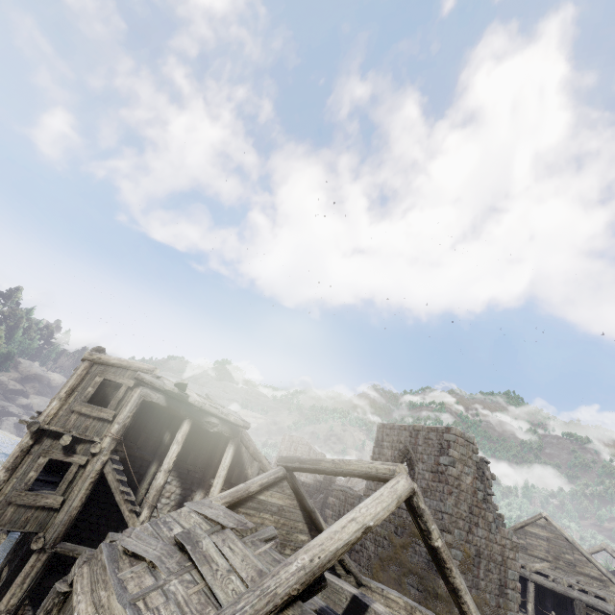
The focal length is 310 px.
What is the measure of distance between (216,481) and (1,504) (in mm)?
6590

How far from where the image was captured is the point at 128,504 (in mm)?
10891

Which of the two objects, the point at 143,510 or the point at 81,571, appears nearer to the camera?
the point at 81,571

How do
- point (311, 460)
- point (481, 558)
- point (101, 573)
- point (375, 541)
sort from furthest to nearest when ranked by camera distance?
point (375, 541) → point (481, 558) → point (311, 460) → point (101, 573)

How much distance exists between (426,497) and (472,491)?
2414 mm

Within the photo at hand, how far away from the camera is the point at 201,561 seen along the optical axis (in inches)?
210

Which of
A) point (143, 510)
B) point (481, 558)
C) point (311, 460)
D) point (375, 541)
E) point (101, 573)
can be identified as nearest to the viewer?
point (101, 573)

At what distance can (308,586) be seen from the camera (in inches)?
188

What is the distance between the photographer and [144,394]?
1193 cm

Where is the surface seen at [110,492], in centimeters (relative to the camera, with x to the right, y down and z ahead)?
(-795, 744, 1238)

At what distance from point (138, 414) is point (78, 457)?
10.2ft

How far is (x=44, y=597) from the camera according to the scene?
10625 millimetres

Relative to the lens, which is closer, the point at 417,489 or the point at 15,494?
the point at 417,489

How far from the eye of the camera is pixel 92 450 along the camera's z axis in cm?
1062

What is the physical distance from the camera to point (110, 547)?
21.1ft

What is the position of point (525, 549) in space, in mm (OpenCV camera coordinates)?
(16390, 18199, 23156)

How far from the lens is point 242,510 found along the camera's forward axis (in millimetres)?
8969

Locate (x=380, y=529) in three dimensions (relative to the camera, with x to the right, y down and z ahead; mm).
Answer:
(4040, 12389, 17125)

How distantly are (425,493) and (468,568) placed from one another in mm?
3311

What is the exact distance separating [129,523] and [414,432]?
48.7 ft

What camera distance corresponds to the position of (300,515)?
10172mm

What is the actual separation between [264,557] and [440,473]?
13.5m

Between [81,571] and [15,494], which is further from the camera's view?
[15,494]
